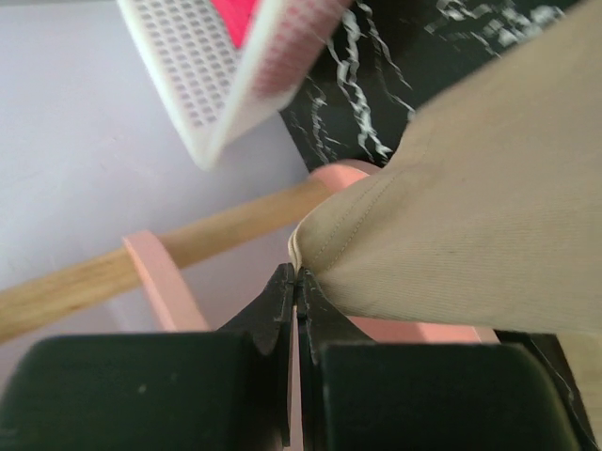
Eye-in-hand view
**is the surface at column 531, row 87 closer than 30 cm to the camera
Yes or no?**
yes

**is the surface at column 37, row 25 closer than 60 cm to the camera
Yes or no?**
yes

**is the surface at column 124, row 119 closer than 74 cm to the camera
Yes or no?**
yes

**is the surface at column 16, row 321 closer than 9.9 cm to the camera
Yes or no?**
no

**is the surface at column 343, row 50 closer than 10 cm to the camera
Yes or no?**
no

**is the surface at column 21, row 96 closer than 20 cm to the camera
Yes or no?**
no

